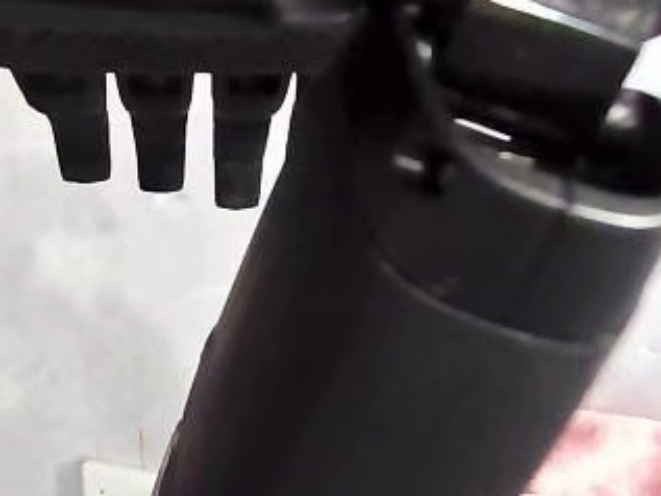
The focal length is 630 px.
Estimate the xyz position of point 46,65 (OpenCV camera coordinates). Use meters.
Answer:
(-0.037, -0.024, 0.078)

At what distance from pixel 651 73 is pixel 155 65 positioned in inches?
14.58

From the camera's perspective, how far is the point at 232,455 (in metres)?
0.07

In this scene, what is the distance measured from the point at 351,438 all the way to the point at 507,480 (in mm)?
16

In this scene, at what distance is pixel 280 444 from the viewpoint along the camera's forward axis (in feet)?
0.22

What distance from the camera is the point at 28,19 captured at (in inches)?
2.18

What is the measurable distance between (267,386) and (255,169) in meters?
0.11

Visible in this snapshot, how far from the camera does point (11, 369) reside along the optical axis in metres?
0.59

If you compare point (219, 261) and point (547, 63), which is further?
point (219, 261)

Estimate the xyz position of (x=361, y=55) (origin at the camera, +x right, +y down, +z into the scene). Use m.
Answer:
(0.003, -0.017, 0.057)

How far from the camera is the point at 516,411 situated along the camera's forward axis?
0.06 meters

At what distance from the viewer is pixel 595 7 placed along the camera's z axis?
52 millimetres

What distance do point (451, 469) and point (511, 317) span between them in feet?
0.06

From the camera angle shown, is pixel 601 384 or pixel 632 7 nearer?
pixel 632 7

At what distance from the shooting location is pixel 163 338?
1.703ft

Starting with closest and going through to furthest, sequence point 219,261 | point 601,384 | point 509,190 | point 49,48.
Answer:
point 509,190
point 49,48
point 601,384
point 219,261

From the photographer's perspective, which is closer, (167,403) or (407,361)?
(407,361)

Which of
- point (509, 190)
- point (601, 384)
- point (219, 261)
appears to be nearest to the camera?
point (509, 190)

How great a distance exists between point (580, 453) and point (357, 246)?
0.37 metres

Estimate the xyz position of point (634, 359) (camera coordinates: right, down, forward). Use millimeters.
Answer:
(173, 64, 403)

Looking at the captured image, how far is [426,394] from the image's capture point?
0.06 m

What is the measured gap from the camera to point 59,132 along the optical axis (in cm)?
13.7
